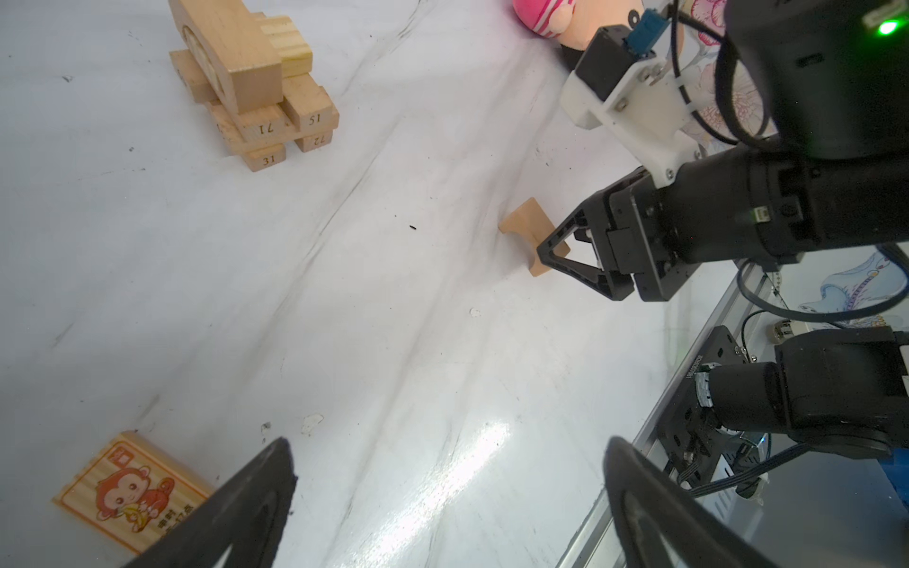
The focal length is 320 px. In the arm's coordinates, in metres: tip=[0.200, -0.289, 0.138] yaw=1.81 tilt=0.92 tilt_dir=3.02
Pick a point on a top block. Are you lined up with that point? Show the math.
Top block: pixel (235, 54)
Spot straight below the gripper: (361, 433)
Error right in the picture ≈ -0.096 m
Error up in the picture ≈ 0.173 m
Picture right, in the arm's axes = (cos(yaw), sin(yaw)) = (cos(1.81), sin(1.81)) = (-0.237, 0.972)
Picture up, in the arm's axes = (-sin(yaw), cos(yaw)) = (-0.972, -0.237)
Move = error right · picture right + error up · picture up = -0.096 · (-0.237, 0.972) + 0.173 · (-0.972, -0.237) = (-0.145, -0.134) m
Target = tip + move = (0.200, -0.289) + (-0.145, -0.134) = (0.055, -0.423) m
Length of the move = √((-0.145)² + (-0.134)²) = 0.197 m
Lined up (within 0.02 m)? 0.197 ≥ 0.02, so no
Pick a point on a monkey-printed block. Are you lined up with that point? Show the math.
Monkey-printed block: pixel (134, 493)
Spot straight below the gripper: (361, 433)
Error right in the picture ≈ -0.102 m
Error up in the picture ≈ -0.019 m
Picture right, in the arm's axes = (cos(yaw), sin(yaw)) = (cos(1.81), sin(1.81)) = (-0.237, 0.972)
Picture up, in the arm's axes = (-sin(yaw), cos(yaw)) = (-0.972, -0.237)
Move = error right · picture right + error up · picture up = -0.102 · (-0.237, 0.972) + (-0.019) · (-0.972, -0.237) = (0.043, -0.095) m
Target = tip + move = (0.200, -0.289) + (0.043, -0.095) = (0.243, -0.384) m
Length of the move = √(0.043² + (-0.095)²) = 0.104 m
Lined up (within 0.02 m)? 0.104 ≥ 0.02, so no
